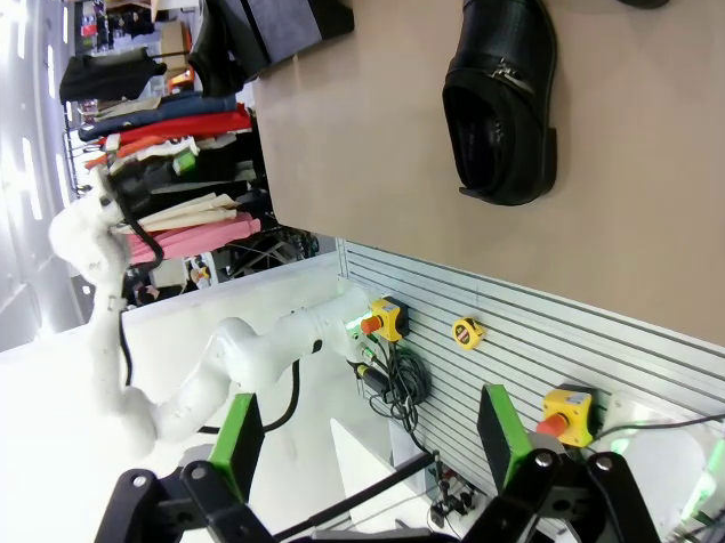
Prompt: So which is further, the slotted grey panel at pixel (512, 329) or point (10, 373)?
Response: Point (10, 373)

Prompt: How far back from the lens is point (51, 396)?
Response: Approx. 150.1 centimeters

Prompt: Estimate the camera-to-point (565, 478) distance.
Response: Approx. 8.9 centimeters

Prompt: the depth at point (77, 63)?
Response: Approx. 142.7 centimeters

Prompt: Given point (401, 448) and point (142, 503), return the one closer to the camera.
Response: Point (142, 503)

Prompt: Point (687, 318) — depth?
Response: Approx. 29.3 centimeters

